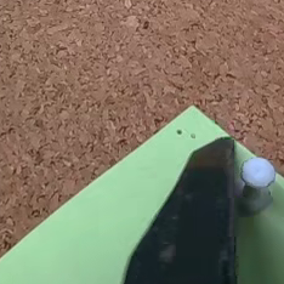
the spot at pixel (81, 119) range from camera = 115 millimeters
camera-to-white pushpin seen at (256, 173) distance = 90 millimeters
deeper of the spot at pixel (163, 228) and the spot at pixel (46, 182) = The spot at pixel (46, 182)
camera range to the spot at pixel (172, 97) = 116 millimeters
